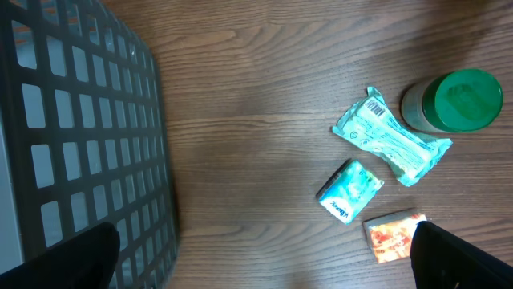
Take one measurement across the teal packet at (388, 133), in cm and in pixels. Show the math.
Real size ≈ 12.4 cm
Edge pixels: (352, 106), (433, 166)
Size in the image = √((433 − 352)² + (166 − 106)²) = 101 px
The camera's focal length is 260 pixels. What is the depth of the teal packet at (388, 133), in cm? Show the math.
Depth = focal length × real size / size in the image = 260 × 12.4 / 101 = 31.9 cm
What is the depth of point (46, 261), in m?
0.063
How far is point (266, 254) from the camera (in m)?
0.389
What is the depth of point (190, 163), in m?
0.393
